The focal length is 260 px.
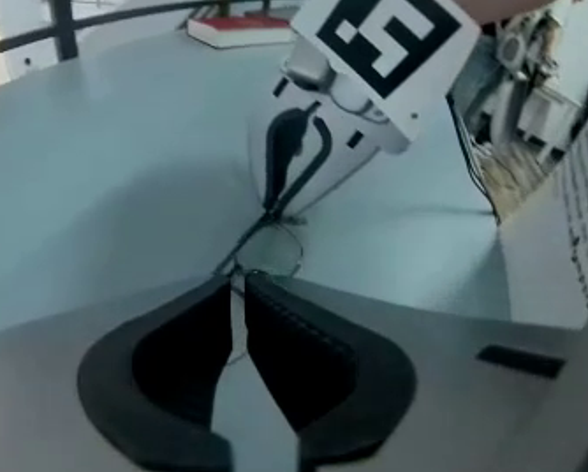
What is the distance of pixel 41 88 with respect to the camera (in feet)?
0.90

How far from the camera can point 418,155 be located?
366mm

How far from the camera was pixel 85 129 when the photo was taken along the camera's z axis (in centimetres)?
24.7

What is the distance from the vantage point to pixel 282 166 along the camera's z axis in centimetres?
21.9

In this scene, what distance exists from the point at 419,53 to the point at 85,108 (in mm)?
407

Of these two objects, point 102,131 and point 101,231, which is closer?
point 101,231

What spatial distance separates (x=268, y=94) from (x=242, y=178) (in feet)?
0.35

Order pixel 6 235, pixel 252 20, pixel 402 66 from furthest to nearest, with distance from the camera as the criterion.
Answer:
pixel 252 20, pixel 6 235, pixel 402 66

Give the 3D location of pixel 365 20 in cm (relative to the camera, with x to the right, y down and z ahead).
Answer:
(4.1, -10.3, 10.4)

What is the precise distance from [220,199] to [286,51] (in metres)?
0.57

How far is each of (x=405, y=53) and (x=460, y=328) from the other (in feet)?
0.68

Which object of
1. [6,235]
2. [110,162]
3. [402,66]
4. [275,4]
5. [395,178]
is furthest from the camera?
[275,4]

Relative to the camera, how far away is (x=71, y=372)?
5.29 inches

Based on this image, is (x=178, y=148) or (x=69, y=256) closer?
(x=69, y=256)

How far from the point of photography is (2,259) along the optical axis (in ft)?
0.46

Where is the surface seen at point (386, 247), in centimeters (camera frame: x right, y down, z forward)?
(8.5, 1.3, 25.2)

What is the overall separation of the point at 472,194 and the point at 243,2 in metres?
1.58

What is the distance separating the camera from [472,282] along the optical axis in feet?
0.81

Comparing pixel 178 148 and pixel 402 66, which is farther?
pixel 178 148

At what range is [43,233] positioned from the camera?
0.540 feet

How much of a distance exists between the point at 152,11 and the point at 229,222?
1.02m

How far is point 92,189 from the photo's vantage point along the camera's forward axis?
0.20 metres

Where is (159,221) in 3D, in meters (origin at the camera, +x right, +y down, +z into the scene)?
(-0.113, -0.008, 0.208)
